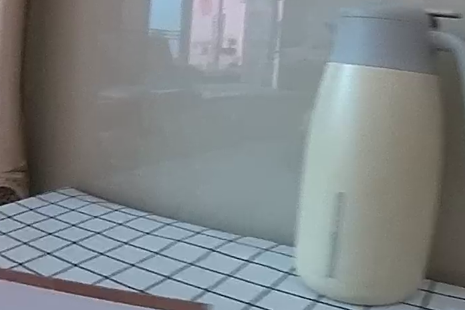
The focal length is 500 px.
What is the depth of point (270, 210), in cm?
60.2
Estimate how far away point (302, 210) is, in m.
0.473
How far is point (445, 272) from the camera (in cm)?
53.0
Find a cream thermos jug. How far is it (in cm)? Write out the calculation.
Location: (371, 165)
Opposite edges: (373, 304), (415, 9)
Size in the image = √((415 - 373)² + (304 - 9)²) = 298 px
Real size ≈ 26.6 cm
Depth = focal length · real size / size in the image = 500 · 26.6 / 298 = 44.6 cm
